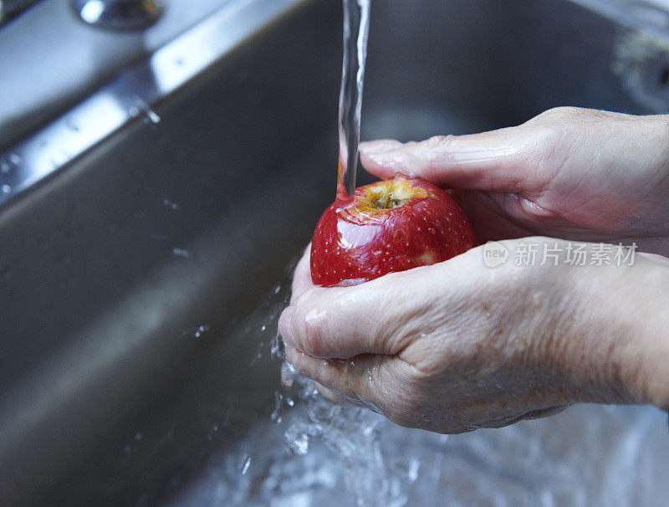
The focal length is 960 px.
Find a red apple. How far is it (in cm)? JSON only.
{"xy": [388, 232], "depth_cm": 41.9}
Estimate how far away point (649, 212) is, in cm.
48.0
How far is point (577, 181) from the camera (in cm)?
46.7
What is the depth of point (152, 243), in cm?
57.5
